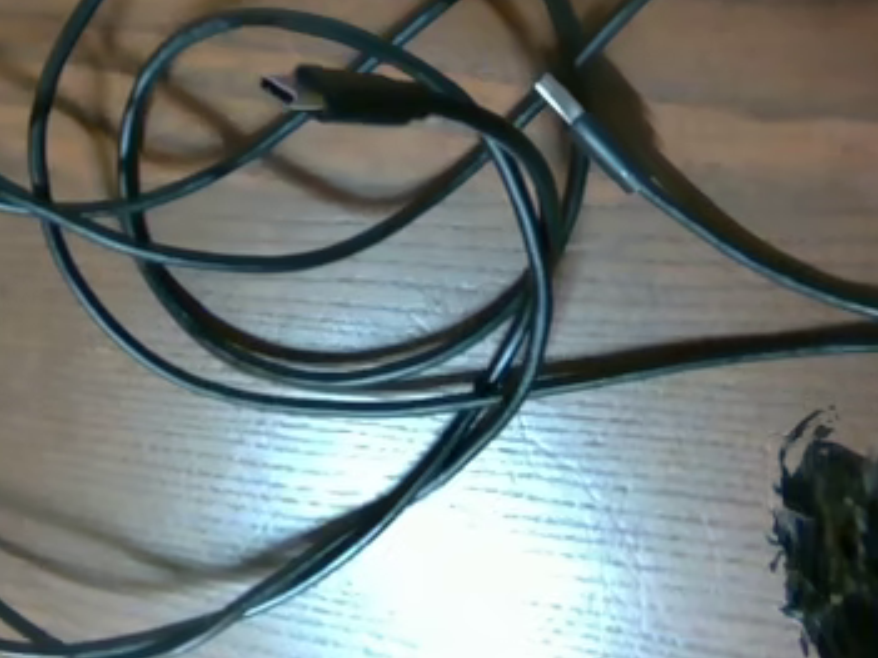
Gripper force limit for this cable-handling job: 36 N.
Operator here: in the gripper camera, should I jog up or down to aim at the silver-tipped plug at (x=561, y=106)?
up
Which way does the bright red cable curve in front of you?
The cables are black, not red.
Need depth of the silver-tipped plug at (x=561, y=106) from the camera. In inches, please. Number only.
7.3
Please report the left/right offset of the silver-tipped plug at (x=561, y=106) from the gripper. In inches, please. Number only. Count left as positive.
-1.8
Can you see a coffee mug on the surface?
No, there is no coffee mug in view.
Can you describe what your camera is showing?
Dark cables with metal-tipped connectors lie looped and tangled on a wood-grain surface, with a bright glare near the bottom and a ragged dark shape at the lower right.
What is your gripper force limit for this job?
36 N
